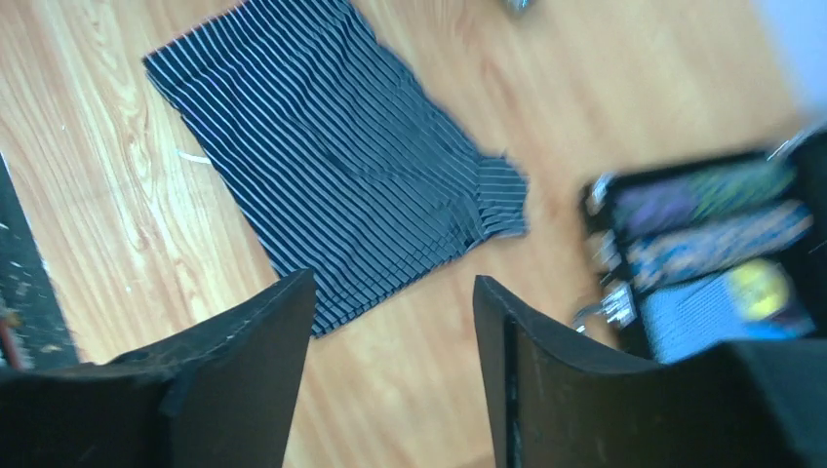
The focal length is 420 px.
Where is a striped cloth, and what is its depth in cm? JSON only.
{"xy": [372, 194], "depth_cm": 31.7}
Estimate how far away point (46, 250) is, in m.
0.268
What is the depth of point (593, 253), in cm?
35.3
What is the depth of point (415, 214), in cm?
32.1
